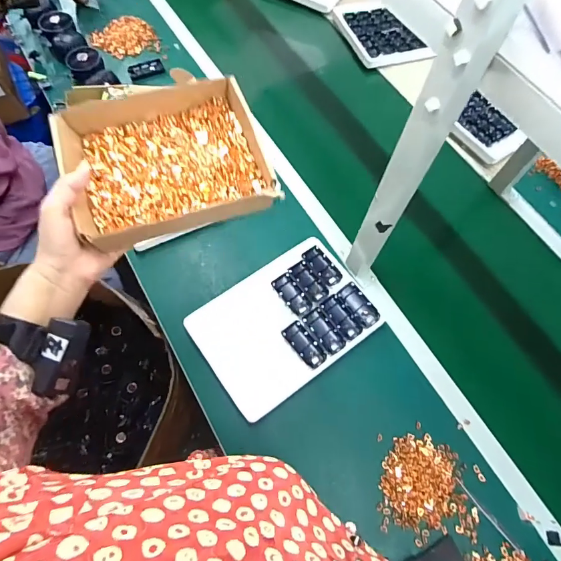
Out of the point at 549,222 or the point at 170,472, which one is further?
the point at 549,222

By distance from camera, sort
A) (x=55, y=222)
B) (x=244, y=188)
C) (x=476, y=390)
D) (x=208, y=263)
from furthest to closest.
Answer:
(x=476, y=390), (x=208, y=263), (x=244, y=188), (x=55, y=222)

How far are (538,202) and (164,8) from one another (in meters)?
1.205

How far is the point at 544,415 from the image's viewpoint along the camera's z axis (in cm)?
83.6

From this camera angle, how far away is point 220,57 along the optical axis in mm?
1102

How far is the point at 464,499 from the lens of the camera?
26.41 inches

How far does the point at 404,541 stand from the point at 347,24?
1294mm

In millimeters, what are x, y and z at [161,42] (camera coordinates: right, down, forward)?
(-346, -690, 1087)

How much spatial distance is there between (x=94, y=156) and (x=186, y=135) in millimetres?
112

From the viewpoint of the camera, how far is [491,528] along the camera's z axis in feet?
2.163

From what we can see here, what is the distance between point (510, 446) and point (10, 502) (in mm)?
1021

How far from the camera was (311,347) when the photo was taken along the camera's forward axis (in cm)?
72.1

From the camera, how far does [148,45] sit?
1.080m

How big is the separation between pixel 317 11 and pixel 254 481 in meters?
1.323

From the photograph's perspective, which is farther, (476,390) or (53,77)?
(53,77)

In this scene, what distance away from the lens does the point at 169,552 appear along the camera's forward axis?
0.711ft

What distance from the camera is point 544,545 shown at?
0.658 meters

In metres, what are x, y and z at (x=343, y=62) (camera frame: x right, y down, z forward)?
(0.183, -0.634, 1.090)

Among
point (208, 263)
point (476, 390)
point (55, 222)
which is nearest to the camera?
point (55, 222)

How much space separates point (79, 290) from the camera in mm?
391

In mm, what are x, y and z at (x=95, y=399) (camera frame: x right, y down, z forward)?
(-592, 382, 1202)

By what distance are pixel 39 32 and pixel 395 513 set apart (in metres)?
1.526

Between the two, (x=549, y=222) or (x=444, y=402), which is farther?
(x=549, y=222)
